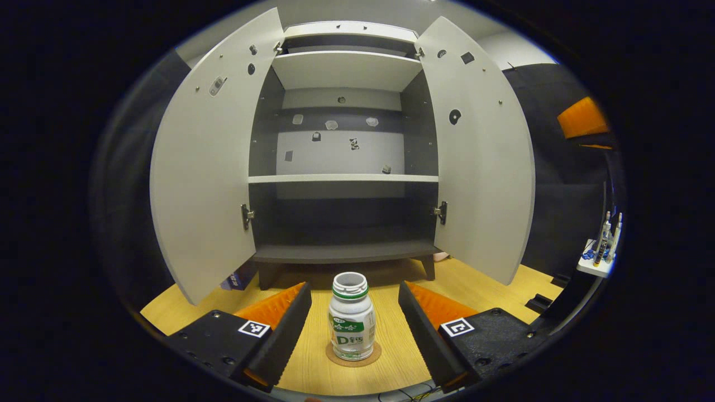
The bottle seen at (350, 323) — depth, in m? Around 0.155 m.
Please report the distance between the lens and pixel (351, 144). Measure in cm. Around 64.4 cm.
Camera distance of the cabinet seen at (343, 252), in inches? Around 16.7 in.
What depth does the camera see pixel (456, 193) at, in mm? Around 348 mm.
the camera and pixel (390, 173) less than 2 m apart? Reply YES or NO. YES.
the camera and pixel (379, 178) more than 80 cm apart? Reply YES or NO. NO.
